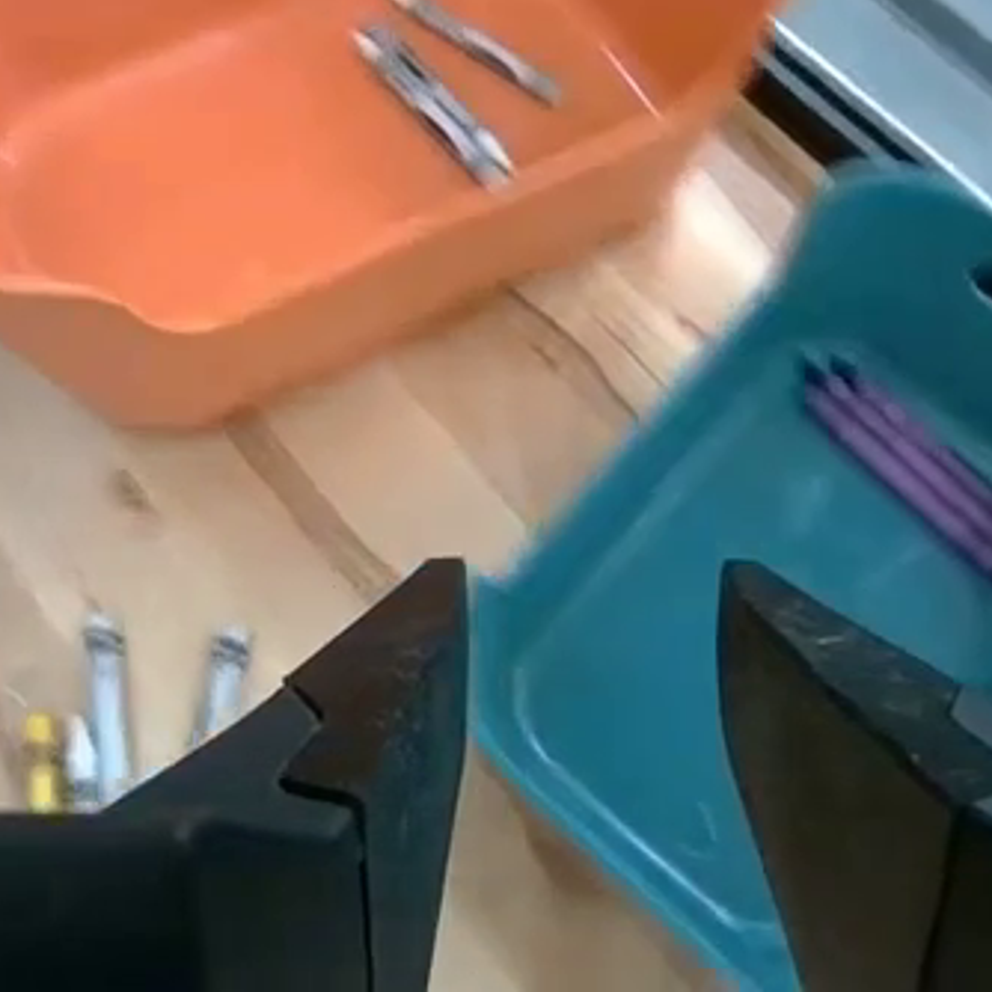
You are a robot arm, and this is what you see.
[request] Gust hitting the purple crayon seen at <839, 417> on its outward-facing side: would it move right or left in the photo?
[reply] Left.
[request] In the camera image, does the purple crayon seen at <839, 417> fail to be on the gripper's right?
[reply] No.
